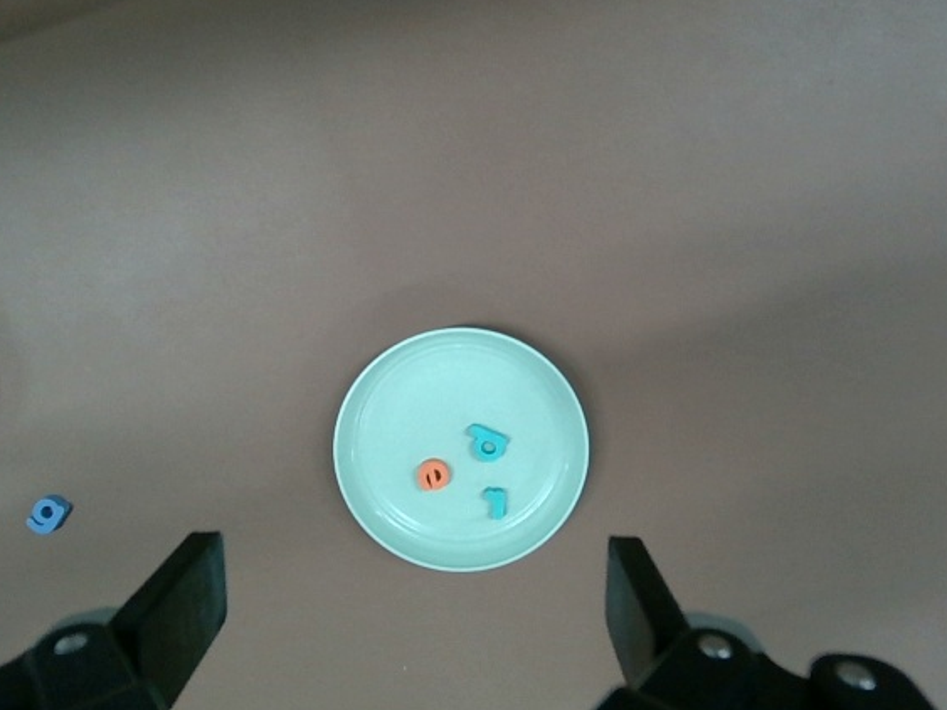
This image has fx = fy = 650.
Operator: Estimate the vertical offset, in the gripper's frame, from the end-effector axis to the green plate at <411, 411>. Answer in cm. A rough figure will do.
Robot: Down by 6 centimeters.
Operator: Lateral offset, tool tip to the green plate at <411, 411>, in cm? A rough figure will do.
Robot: Left by 3 centimeters.
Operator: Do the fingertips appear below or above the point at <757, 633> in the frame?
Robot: Above.
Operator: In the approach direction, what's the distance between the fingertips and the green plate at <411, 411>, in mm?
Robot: 354 millimeters.
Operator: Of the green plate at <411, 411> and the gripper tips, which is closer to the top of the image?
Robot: The green plate at <411, 411>.
